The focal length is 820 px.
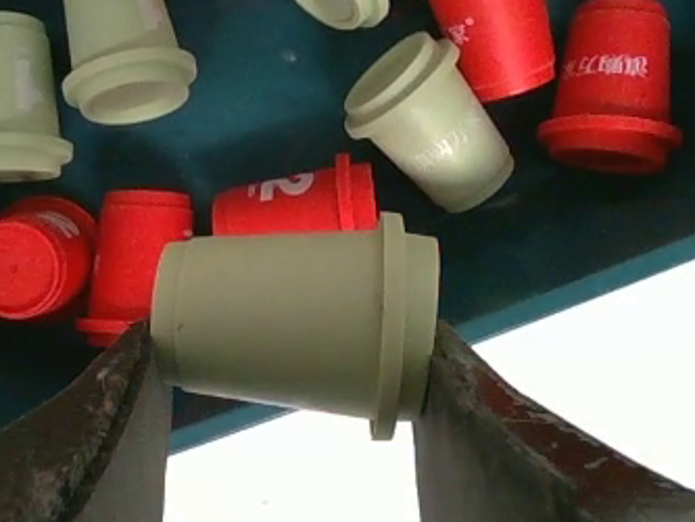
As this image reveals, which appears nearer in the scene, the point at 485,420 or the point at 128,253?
the point at 485,420

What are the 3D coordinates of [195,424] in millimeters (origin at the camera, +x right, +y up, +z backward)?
(-35, -37, -184)

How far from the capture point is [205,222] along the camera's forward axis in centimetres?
23.9

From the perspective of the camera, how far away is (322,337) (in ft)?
0.412

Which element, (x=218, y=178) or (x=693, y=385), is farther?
(x=693, y=385)

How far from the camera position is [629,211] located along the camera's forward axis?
0.223 metres

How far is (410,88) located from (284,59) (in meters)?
0.046

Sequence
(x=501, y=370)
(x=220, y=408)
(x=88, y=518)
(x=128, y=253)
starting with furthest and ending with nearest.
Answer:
(x=501, y=370)
(x=128, y=253)
(x=220, y=408)
(x=88, y=518)

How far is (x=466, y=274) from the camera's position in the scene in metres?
0.221

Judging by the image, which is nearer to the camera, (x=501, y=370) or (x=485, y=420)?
(x=485, y=420)

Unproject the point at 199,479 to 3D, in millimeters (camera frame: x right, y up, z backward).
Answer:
(-46, -67, -251)

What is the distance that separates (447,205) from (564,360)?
6.6 centimetres

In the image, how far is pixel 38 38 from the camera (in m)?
0.210

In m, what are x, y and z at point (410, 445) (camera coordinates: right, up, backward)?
(0.018, -0.056, -0.257)

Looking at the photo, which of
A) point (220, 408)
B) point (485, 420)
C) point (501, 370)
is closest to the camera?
point (485, 420)

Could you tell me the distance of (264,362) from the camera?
0.129 meters

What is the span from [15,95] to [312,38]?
0.283 feet

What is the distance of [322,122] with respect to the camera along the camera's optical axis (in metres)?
0.241

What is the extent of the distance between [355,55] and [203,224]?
0.067m

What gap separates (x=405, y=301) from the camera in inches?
4.87

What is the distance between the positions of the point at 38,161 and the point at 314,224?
0.074 m

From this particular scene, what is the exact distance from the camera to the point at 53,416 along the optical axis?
9.7 centimetres

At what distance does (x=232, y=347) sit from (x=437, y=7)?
0.130 metres
